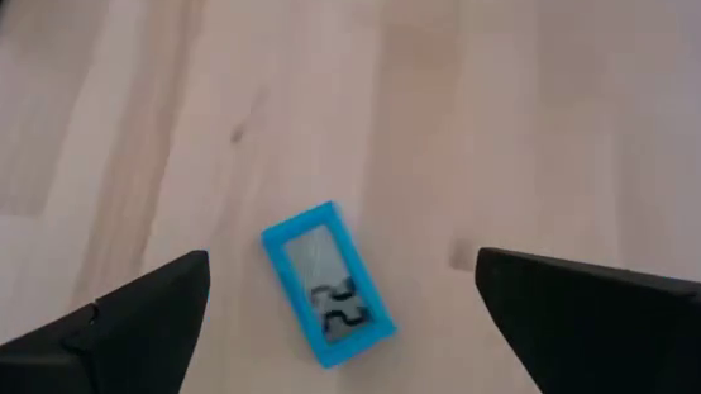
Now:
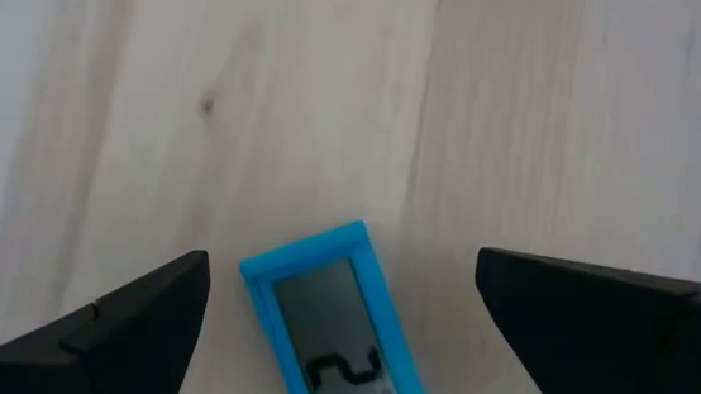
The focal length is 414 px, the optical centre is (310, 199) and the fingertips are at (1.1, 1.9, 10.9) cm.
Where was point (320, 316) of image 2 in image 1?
[314, 261]
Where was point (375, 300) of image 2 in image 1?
[345, 249]
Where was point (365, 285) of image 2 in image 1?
[338, 240]
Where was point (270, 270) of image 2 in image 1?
[279, 235]
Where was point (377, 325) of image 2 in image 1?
[349, 264]
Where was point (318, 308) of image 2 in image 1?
[312, 257]
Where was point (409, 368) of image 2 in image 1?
[371, 288]
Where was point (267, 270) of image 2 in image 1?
[278, 235]
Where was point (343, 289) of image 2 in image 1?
[325, 243]
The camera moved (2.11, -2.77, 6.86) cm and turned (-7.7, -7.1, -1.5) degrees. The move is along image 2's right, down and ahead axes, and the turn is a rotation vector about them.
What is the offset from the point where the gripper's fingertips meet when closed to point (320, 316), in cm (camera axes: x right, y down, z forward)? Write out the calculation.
Match in image 1: (314, 261)
Lens distortion: small
With the camera's turn undone = (314, 261) rotated by (7.7, 7.1, 1.5) degrees = (364, 206)
Disparity in y = 206 - 316 = -110 px
Pixels from centre = 206 - 199 = 7 px
Depth = (focal length · move down - pixels from centre · move ahead) / disparity = (414 · (-2.77) - 7 · 6.86) / (-110) = (-1146.78 - 48.02) / (-110) = -1194.8 / (-110) = 10.9 cm
Right of the camera = (x - centre x) · depth / focal length = (320 - 310) · 10.9 / 414 = 0.3 cm
Down from the camera = (y - centre y) · depth / focal length = (316 - 199) · 10.9 / 414 = 3.1 cm
Offset = (right, down, depth) - fingertips = (0.3, 3.1, 10.9) - (1.1, 1.9, 10.9) = (-0.8, 1.2, 0.0) cm
Would the fingertips close on that exact spot? maybe
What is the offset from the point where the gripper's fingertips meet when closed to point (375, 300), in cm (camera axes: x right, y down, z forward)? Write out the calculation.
Match in image 1: (345, 249)
Lens distortion: small
With the camera's turn undone = (345, 249) rotated by (7.7, 7.1, 1.5) degrees = (396, 195)
Disparity in y = 195 - 300 = -105 px
Pixels from centre = 195 - 199 = -4 px
Depth = (focal length · move down - pixels from centre · move ahead) / disparity = (414 · (-2.77) - (-4) · 6.86) / (-105) = (-1146.78 - (-27.44)) / (-105) = -1119.34 / (-105) = 10.7 cm
Right of the camera = (x - centre x) · depth / focal length = (375 - 310) · 10.7 / 414 = 1.7 cm
Down from the camera = (y - centre y) · depth / focal length = (300 - 199) · 10.7 / 414 = 2.6 cm
Offset = (right, down, depth) - fingertips = (1.7, 2.6, 10.7) - (1.1, 1.9, 10.9) = (0.6, 0.7, -0.2) cm
Would the fingertips close on that exact spot? yes
